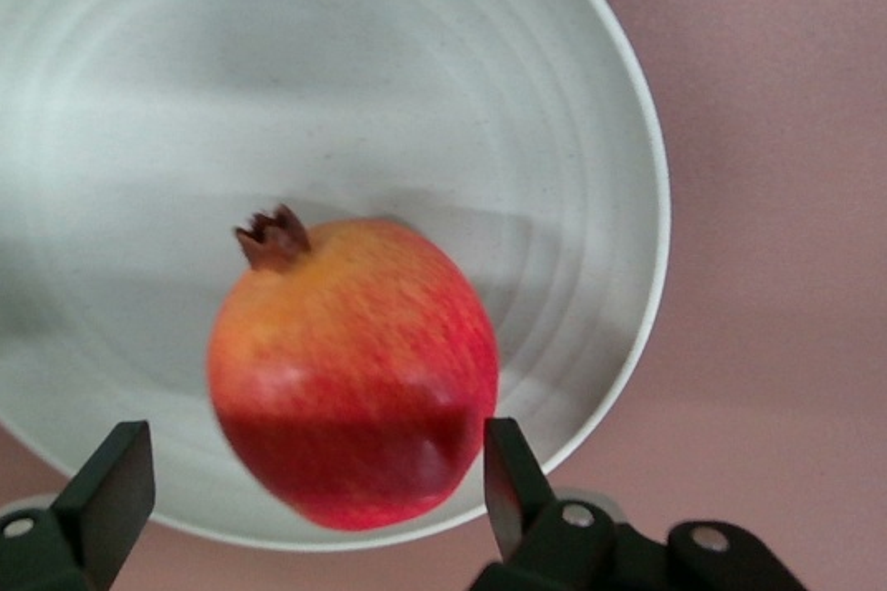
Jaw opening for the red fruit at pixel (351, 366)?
Probably around 7.4 cm.
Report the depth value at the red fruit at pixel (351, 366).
Estimated at 14.8 cm.
